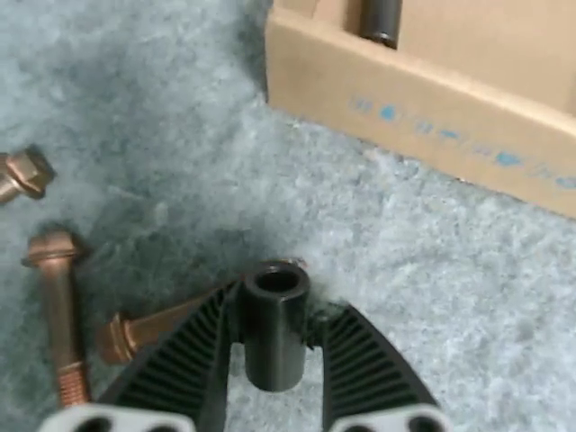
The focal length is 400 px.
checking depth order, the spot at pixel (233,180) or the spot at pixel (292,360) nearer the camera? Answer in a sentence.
The spot at pixel (292,360) is closer to the camera.

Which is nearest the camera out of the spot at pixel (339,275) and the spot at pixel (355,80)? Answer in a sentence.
The nearer one is the spot at pixel (355,80).

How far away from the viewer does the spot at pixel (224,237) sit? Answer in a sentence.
That's 15.5 cm.

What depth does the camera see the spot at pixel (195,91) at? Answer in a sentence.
The camera is 17.0 cm from the spot at pixel (195,91).

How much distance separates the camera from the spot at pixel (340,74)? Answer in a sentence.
That's 13.2 cm.

